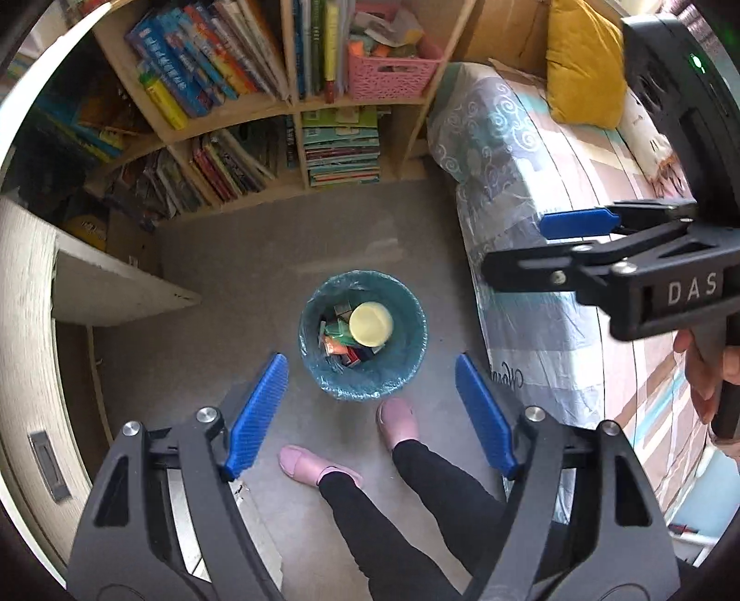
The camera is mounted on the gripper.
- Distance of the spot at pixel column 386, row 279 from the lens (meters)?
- Its depth is about 0.556 meters.
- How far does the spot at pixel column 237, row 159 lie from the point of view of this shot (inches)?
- Maybe 25.7 inches.
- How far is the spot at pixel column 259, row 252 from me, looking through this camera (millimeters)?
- About 799 millimeters from the camera.
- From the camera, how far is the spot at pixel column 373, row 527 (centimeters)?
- The camera is 41.5 centimeters from the spot at pixel column 373, row 527.
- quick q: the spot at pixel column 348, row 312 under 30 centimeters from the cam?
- No.
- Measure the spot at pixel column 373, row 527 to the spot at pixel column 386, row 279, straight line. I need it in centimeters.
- About 50.9 centimeters apart.
